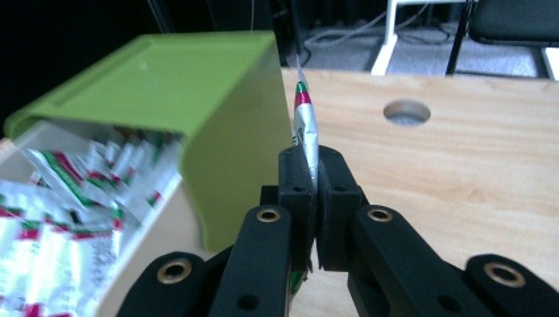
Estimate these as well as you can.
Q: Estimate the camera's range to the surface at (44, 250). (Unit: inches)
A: 6 in
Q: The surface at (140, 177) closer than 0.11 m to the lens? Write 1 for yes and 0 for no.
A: 0
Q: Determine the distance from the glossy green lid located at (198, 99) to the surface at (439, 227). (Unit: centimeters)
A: 20 cm
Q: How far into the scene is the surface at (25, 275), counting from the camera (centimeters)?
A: 16 cm
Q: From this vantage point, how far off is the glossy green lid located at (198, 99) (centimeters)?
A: 17 cm
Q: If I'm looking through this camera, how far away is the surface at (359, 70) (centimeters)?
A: 153 cm
